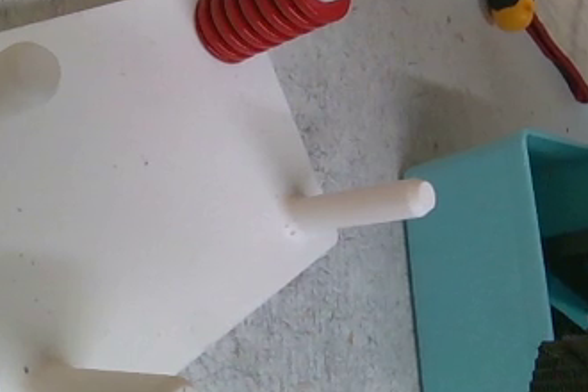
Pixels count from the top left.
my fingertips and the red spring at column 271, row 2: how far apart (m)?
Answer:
about 0.160 metres
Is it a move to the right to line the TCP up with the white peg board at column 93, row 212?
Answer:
no
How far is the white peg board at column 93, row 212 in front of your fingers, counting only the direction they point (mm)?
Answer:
about 108 millimetres
